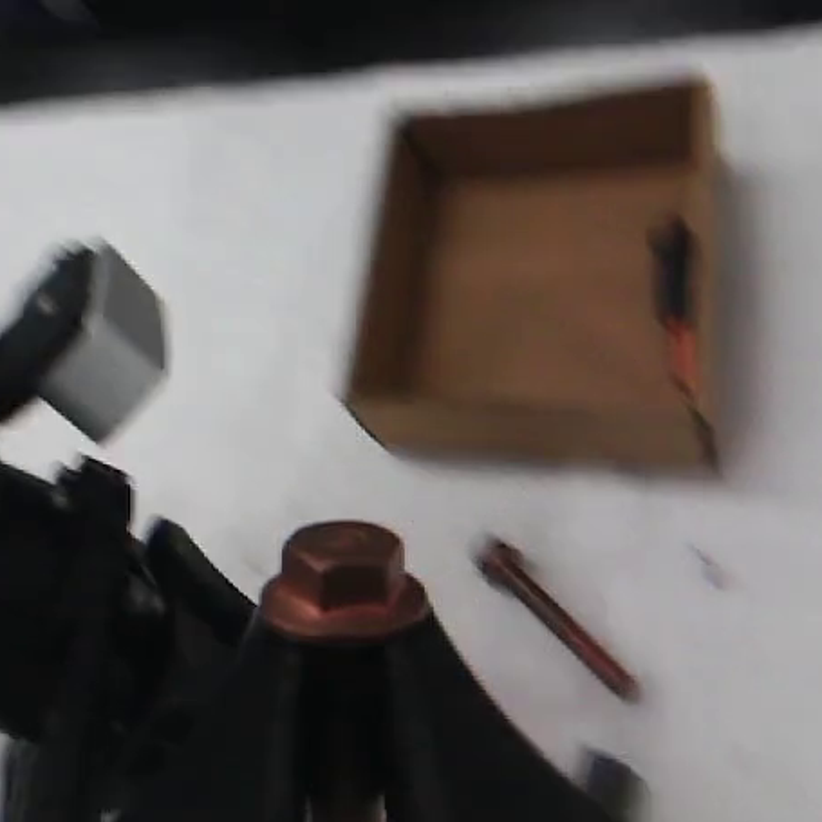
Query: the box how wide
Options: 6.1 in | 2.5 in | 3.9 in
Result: 6.1 in
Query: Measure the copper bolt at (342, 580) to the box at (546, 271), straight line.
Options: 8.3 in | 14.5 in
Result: 14.5 in
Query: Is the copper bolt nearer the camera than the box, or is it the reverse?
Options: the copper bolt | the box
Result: the copper bolt
